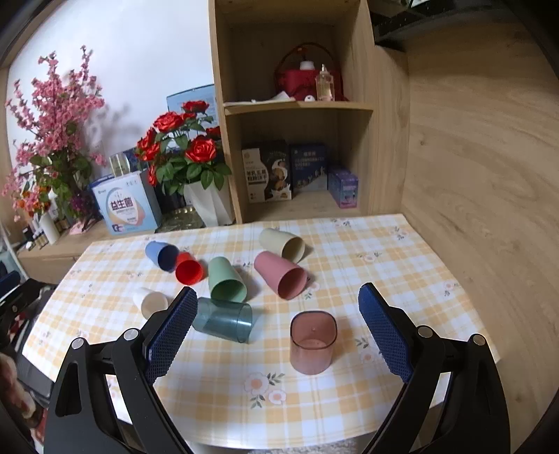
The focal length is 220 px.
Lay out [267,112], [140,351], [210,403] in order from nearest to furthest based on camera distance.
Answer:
[140,351], [210,403], [267,112]

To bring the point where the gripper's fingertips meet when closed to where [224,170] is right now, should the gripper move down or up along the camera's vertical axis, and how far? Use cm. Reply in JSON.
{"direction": "up", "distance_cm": 20.1}

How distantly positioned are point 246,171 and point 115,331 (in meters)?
0.67

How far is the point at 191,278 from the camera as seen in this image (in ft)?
1.55

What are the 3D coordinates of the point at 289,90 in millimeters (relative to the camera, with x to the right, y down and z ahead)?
(44, -488, 630)

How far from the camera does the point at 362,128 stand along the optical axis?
23.15 inches

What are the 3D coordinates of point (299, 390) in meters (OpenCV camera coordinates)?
(0.034, 0.232, 0.254)

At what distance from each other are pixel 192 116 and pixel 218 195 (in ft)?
0.82

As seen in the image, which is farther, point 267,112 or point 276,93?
point 267,112

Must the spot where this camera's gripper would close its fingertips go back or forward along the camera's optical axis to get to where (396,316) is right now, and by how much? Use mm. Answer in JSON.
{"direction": "back", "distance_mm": 52}

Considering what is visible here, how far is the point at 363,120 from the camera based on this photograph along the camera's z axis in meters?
0.57

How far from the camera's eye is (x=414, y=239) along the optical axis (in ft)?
1.74

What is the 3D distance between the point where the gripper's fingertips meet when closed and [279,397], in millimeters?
235

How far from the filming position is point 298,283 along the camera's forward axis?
42.5cm

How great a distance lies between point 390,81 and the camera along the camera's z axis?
0.43 metres

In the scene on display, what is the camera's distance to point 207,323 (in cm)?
31.5

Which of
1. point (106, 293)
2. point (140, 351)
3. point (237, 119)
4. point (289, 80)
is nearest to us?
point (140, 351)

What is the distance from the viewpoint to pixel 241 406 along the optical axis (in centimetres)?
23.5

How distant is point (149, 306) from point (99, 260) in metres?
0.42

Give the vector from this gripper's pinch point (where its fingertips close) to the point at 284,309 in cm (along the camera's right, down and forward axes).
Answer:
(1.5, 10.9, 26.3)

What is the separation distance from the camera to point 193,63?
0.66m

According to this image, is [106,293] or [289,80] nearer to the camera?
[106,293]

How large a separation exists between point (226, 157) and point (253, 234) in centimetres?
23.2

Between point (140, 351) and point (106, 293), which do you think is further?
point (106, 293)

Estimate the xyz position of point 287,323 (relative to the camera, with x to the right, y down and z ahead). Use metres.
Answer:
(0.021, 0.164, 0.362)

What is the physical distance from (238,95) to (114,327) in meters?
0.85

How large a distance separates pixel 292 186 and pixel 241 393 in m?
0.76
